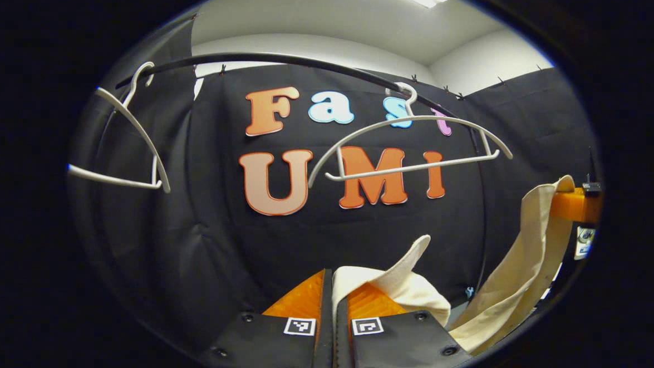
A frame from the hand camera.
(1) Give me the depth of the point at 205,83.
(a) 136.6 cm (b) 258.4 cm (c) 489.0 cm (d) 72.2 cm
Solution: d
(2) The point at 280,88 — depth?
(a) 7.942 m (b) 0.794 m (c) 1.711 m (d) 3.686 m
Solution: b
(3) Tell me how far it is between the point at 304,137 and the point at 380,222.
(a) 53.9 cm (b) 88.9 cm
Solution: a
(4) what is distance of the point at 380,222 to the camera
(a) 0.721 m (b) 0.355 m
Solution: a
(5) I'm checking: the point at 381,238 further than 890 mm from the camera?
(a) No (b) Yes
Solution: a
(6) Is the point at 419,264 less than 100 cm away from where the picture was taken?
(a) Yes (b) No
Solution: a
